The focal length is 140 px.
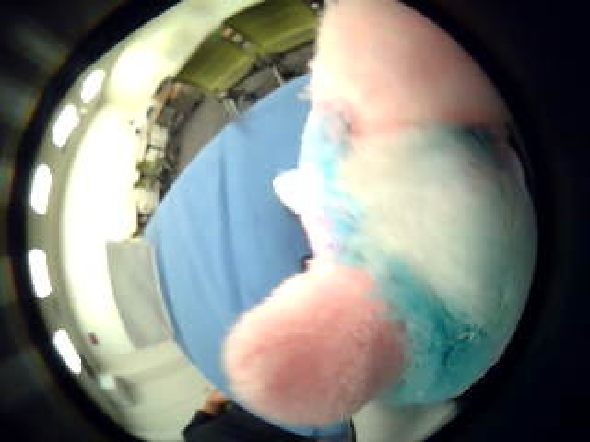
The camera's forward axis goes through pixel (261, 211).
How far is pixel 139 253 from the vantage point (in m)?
0.33
